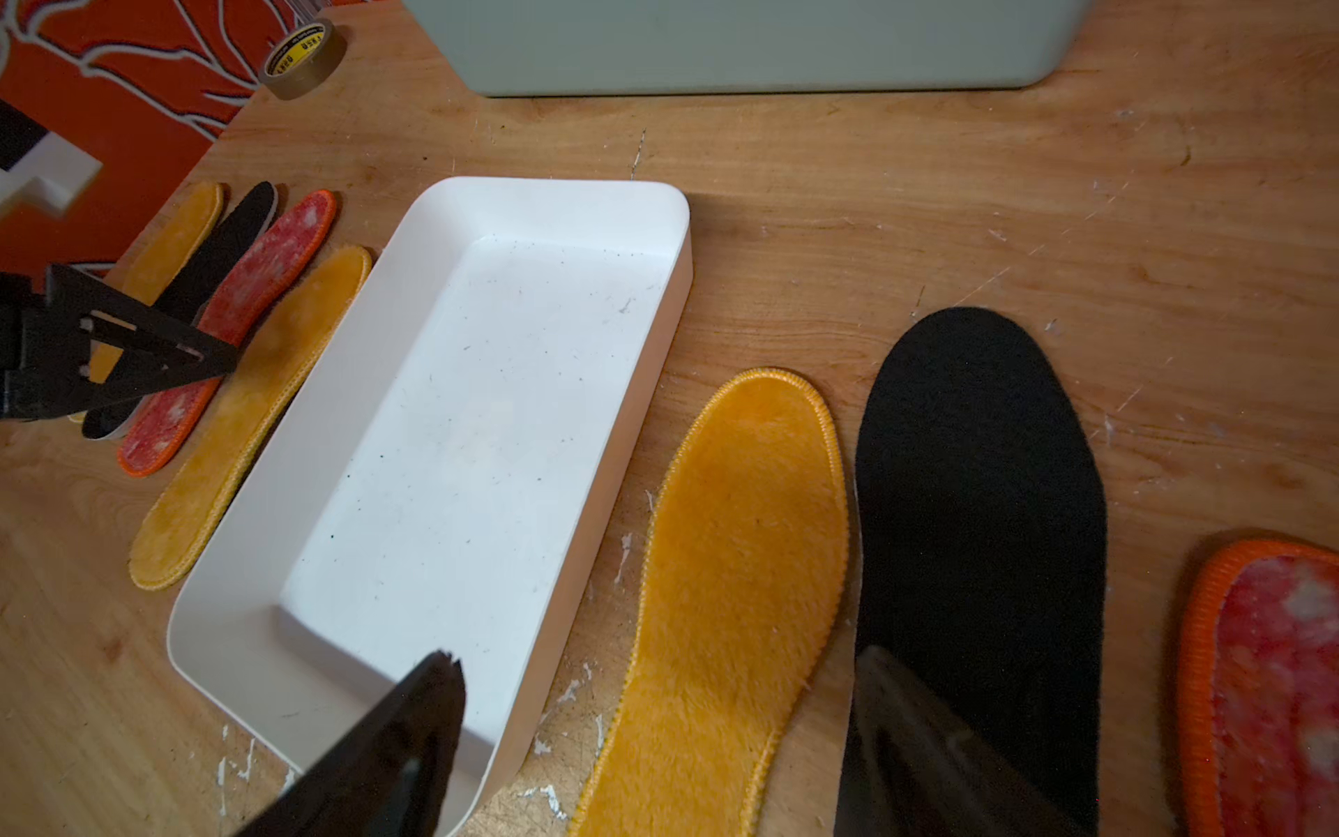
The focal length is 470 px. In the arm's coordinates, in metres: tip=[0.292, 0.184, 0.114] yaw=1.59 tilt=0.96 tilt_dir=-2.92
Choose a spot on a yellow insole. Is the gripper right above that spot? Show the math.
Yellow insole: at (746, 550)
Going straight down, the gripper lands at: (729, 671)
Offset right in the image ≈ 0.010 m
Offset up in the image ≈ 0.042 m
Image right, in the arm's axes = (cos(yaw), sin(yaw)) = (cos(1.59), sin(1.59)) = (-0.019, 1.000)
Image up, in the arm's axes = (-sin(yaw), cos(yaw)) = (-1.000, -0.019)
Move = offset right × image right + offset up × image up = 0.010 × (-0.019, 1.000) + 0.042 × (-1.000, -0.019) = (-0.042, 0.009) m
Goal = tip + move = (0.292, 0.184) + (-0.042, 0.009) = (0.250, 0.193) m
Distance to move = √((-0.042)² + 0.009²) = 0.043 m
Lined up (within 0.02 m)? 0.043 ≥ 0.02, so no
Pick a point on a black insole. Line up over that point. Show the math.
Black insole: at (978, 483)
Going straight down, the gripper lands at: (729, 671)
Offset right in the image ≈ 0.099 m
Offset up in the image ≈ 0.060 m
Image right, in the arm's axes = (cos(yaw), sin(yaw)) = (cos(1.59), sin(1.59)) = (-0.019, 1.000)
Image up, in the arm's axes = (-sin(yaw), cos(yaw)) = (-1.000, -0.019)
Move = offset right × image right + offset up × image up = 0.099 × (-0.019, 1.000) + 0.060 × (-1.000, -0.019) = (-0.062, 0.098) m
Goal = tip + move = (0.292, 0.184) + (-0.062, 0.098) = (0.230, 0.282) m
Distance to move = √((-0.062)² + 0.098²) = 0.116 m
Lined up before moving (within 0.02 m)? 0.116 ≥ 0.02, so no
